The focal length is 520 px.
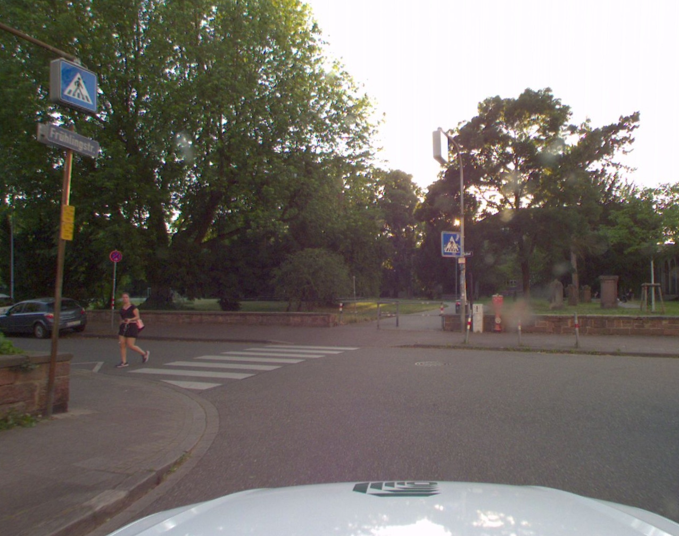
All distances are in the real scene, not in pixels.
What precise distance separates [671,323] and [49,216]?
28438mm

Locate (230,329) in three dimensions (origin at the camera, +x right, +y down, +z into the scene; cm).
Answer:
(-397, 230, 1964)

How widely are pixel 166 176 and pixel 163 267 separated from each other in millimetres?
3979

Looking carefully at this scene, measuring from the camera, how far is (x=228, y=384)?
8792 mm

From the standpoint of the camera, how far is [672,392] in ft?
22.5

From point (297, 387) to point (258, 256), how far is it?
1608 cm

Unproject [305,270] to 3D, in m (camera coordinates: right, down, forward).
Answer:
(-1.31, 0.15, 21.23)

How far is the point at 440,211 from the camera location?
32.9m

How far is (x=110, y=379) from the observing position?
9.77 meters

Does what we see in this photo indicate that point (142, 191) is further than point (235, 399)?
Yes

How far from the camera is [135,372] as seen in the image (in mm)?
10751

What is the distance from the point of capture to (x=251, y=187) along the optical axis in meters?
26.7

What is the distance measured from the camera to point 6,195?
27.0 meters

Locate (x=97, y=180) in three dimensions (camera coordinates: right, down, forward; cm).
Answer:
(-995, -356, 2273)

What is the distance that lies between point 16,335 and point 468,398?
229 inches

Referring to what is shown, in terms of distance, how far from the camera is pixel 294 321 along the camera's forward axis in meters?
20.6

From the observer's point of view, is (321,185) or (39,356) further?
(321,185)

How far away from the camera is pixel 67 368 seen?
6.61m

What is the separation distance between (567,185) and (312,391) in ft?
95.4

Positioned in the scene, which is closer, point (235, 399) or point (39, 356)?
point (39, 356)

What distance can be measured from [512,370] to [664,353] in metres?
5.02

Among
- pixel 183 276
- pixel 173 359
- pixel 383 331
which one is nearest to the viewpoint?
pixel 173 359

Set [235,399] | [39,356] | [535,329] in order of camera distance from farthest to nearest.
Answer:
[535,329] → [235,399] → [39,356]
